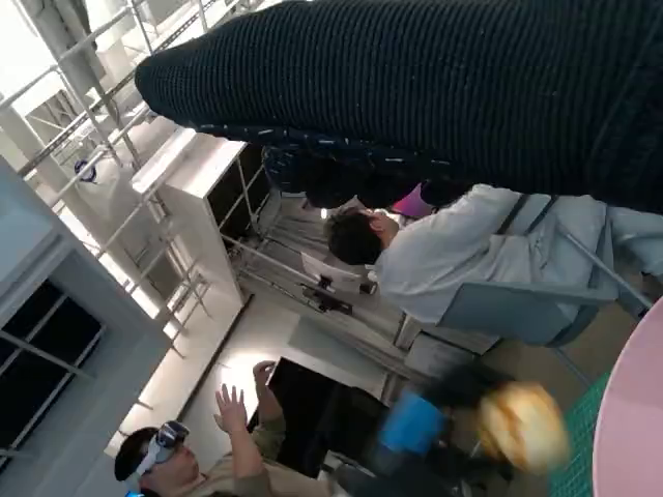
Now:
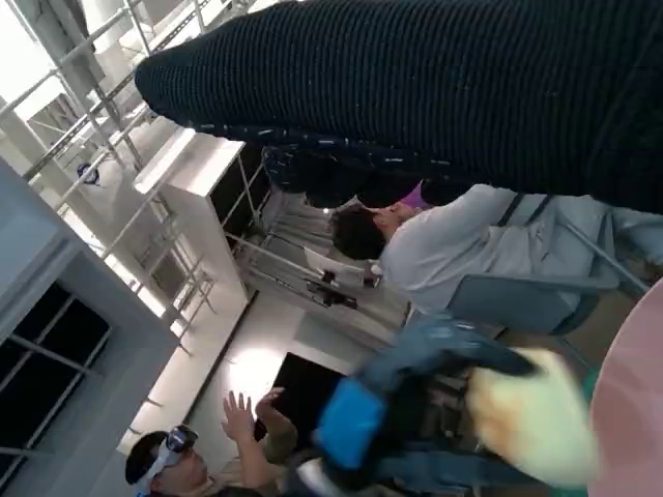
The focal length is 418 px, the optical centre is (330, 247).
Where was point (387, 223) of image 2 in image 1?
[385, 228]
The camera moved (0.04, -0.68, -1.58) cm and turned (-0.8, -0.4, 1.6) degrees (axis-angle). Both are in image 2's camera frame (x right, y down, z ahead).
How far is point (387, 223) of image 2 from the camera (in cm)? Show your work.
Match in image 1: (385, 228)
Lens distortion: small
With the camera's turn undone = (385, 228) rotated by (0.8, 0.4, -1.6) degrees = (387, 221)
Parallax in y = 221 − 223 = -2 px, too small to triangulate
Depth by eye ≈ 131.5 cm
